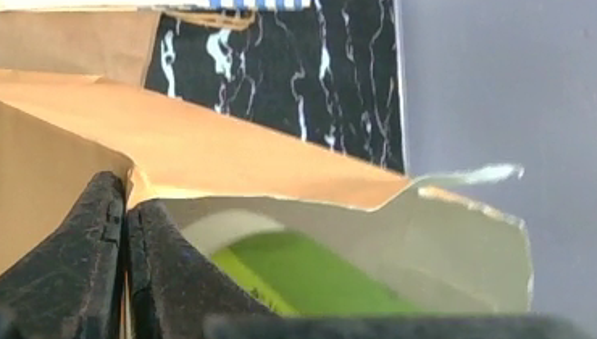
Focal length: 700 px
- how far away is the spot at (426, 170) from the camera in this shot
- about 77.6 centimeters
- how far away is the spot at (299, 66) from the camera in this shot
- about 61.8 centimeters
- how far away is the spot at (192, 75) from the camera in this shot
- about 52.7 centimeters
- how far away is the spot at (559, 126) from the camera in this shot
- about 69.1 centimeters
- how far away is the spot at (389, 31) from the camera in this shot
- about 71.6 centimeters
